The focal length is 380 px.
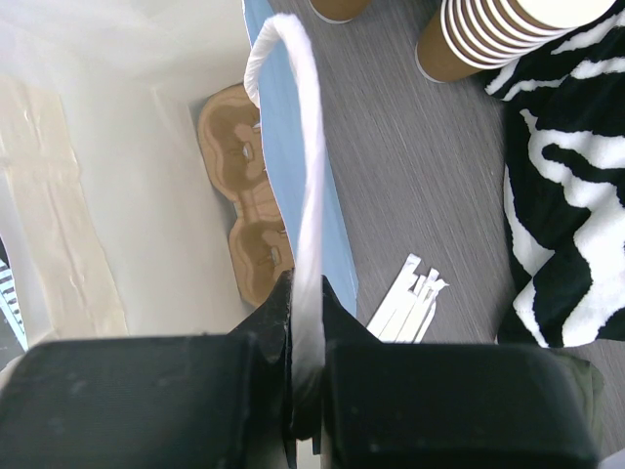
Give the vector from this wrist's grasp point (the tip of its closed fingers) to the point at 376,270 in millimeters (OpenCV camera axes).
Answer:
(74, 23, 285)

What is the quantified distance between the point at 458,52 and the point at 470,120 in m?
0.117

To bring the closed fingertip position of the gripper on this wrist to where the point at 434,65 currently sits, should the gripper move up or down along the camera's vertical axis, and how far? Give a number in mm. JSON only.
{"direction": "up", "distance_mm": 191}

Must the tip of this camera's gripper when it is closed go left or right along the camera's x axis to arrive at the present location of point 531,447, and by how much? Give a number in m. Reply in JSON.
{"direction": "right", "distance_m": 0.019}

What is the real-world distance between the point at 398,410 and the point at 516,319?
0.453 m

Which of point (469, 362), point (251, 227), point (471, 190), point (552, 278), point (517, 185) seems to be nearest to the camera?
point (469, 362)

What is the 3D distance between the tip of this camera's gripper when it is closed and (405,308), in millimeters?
316

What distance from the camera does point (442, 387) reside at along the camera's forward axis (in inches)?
1.25

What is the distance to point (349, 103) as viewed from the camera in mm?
415

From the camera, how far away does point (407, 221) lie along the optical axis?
0.435 metres

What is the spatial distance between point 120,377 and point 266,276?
32.6cm

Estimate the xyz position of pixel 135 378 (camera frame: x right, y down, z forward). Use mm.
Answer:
(-15, 12, 32)

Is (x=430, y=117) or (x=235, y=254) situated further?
(x=430, y=117)

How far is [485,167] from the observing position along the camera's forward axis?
444 mm

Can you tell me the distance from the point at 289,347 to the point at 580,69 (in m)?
0.373

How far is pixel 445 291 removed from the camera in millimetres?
449

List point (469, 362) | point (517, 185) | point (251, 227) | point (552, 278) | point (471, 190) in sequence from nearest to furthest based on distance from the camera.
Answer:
point (469, 362), point (251, 227), point (552, 278), point (517, 185), point (471, 190)

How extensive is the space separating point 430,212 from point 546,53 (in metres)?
0.186

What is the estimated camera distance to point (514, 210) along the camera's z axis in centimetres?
42.5

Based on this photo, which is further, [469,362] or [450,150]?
[450,150]

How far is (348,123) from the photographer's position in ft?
1.366

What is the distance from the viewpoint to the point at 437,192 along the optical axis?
0.438m

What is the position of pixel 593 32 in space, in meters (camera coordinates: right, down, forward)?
(0.229, -0.165, 0.311)

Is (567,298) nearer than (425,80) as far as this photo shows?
Yes

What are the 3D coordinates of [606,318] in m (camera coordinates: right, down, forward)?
(0.290, 0.083, 0.374)

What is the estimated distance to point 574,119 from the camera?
33.7 cm

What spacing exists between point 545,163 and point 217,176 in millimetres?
310
